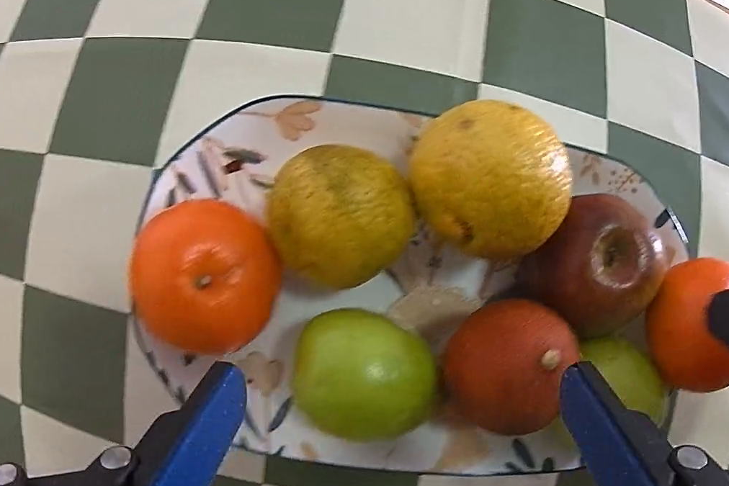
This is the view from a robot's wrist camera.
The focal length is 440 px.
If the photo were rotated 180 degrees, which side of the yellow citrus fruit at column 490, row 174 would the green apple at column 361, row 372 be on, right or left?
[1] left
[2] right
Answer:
[2]
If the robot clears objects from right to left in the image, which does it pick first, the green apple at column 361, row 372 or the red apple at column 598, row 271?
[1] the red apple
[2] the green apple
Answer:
[1]
